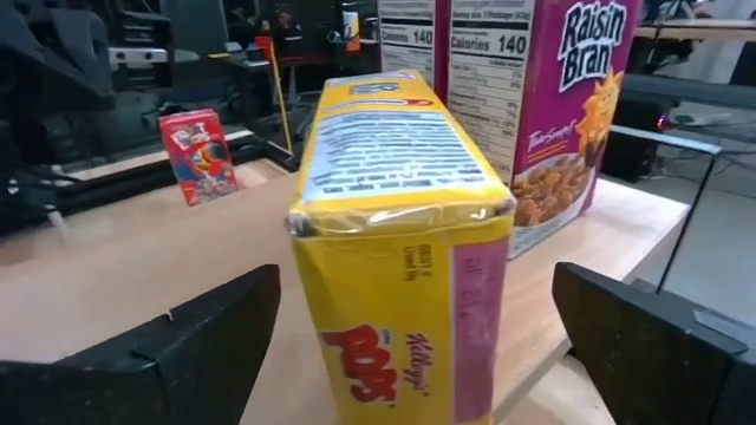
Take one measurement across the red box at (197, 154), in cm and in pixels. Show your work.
Actual span ≈ 7.4 cm
Opposite edges: (171, 163), (226, 146)
Span in the image = √((226 − 171)² + (163 − 146)²) = 58 px
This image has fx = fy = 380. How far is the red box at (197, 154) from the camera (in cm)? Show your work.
Depth = focal length × actual span ÷ span in the image = 380 × 7.4 ÷ 58 = 48.5 cm
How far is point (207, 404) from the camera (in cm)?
7.1
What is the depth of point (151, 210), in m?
0.528
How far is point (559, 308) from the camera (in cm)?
10.4
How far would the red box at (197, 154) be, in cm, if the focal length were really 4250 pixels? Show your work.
Depth = focal length × actual span ÷ span in the image = 4250 × 7.4 ÷ 58 = 542.2 cm
